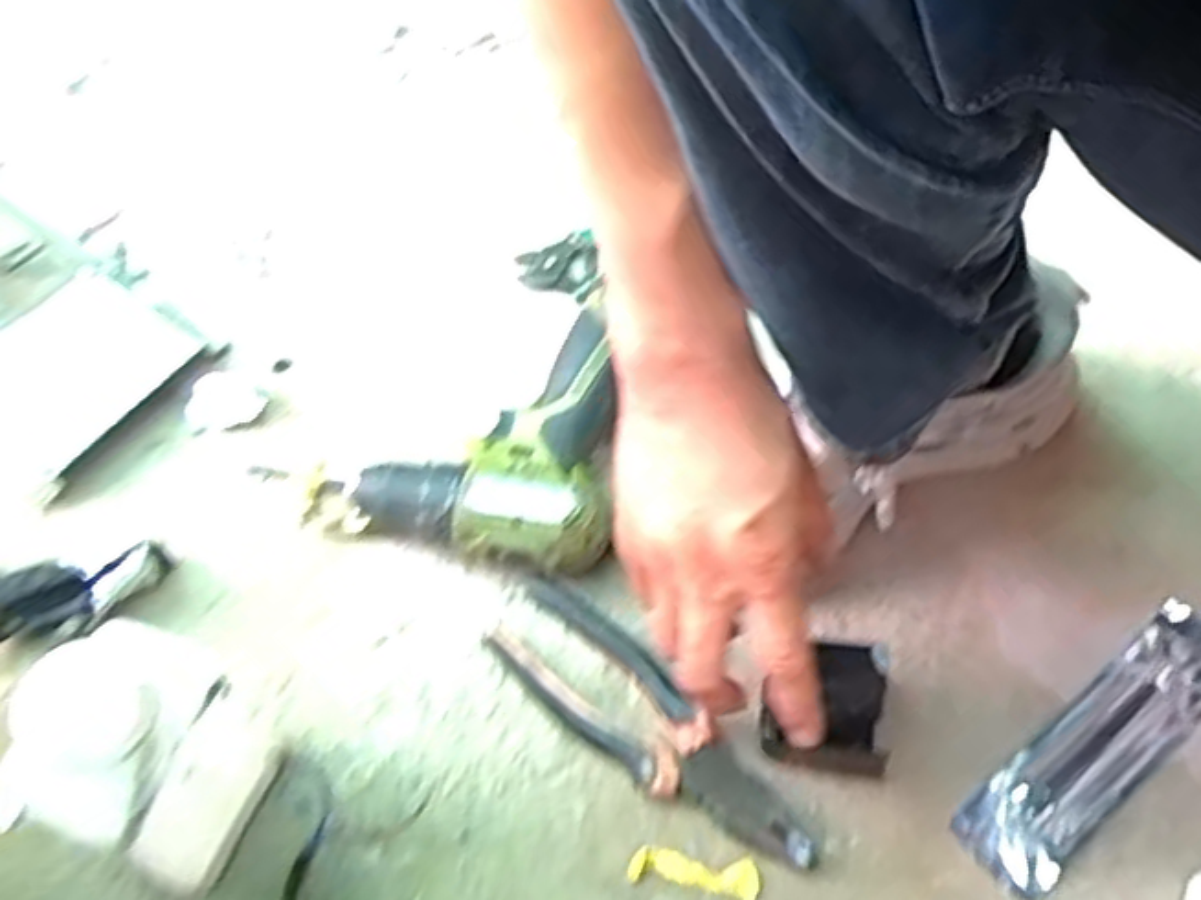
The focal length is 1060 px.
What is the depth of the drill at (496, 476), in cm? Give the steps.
Edge pixels: (574, 231), (572, 576)
Physical span parallel to the image plane: about 21.0 cm
Span in pixels = sqrt((574 - 572)^2 + (576 - 231)^2) = 345 px
Depth = focal length * physical span / span in pixels = 1060 * 21.0 / 345 = 64.5 cm
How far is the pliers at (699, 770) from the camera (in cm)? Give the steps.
Edge pixels: (530, 574), (799, 869)
Physical span parallel to the image plane: about 20.2 cm
Span in pixels = sqrt((799 - 530)^2 + (869 - 574)^2) = 399 px
Depth = focal length * physical span / span in pixels = 1060 * 20.2 / 399 = 53.7 cm
